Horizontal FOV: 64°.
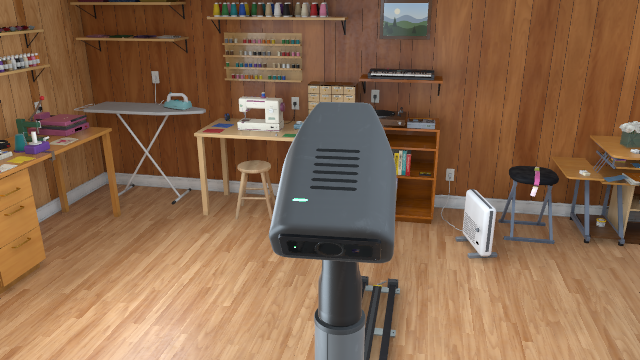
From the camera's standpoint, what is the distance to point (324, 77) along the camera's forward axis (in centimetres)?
461.2

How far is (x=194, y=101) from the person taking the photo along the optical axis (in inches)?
194.26

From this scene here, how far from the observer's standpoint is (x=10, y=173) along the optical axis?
332.2 cm

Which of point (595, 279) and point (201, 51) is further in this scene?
point (201, 51)

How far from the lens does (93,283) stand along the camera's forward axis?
3.534 m

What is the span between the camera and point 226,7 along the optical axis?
14.505ft

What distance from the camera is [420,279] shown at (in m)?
3.572

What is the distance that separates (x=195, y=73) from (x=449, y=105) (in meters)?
2.343

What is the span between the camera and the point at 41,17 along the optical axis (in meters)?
4.381

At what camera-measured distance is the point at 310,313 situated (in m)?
3.194

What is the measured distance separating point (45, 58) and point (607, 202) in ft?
16.356

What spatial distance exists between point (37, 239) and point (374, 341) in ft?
8.039

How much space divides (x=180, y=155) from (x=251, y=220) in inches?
46.61

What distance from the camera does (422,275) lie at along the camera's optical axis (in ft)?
11.885

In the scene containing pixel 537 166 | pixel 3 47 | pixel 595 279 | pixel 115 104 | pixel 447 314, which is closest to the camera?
pixel 447 314

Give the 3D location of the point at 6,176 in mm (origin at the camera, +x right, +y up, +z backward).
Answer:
(-2021, 23, -3330)

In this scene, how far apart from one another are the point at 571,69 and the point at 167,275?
11.576 feet

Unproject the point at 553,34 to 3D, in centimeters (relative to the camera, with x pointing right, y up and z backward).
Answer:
(186.7, 116.3, -412.9)

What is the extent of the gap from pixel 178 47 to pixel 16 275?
240.2cm

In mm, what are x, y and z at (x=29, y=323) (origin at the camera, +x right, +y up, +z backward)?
(-1746, -863, -3105)

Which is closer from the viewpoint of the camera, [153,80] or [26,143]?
[26,143]

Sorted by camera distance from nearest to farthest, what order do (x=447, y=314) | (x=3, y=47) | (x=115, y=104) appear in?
1. (x=447, y=314)
2. (x=3, y=47)
3. (x=115, y=104)
